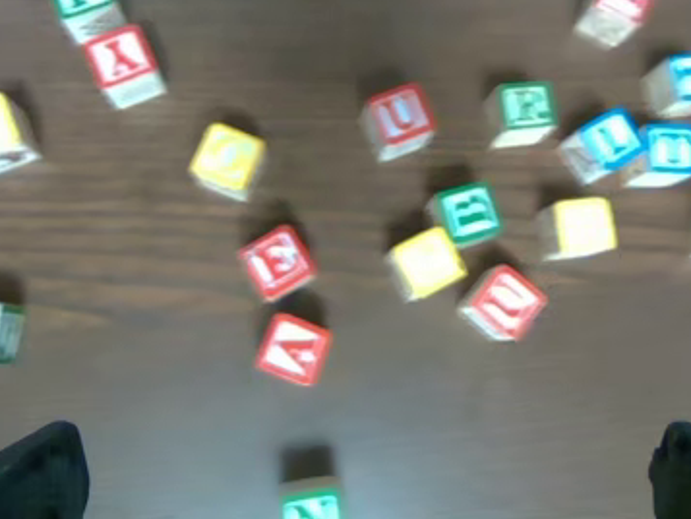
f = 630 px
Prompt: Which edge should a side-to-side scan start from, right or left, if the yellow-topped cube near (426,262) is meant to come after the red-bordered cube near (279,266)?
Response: left

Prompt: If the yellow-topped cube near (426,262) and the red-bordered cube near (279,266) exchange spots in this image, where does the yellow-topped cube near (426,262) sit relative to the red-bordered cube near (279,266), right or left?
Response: left

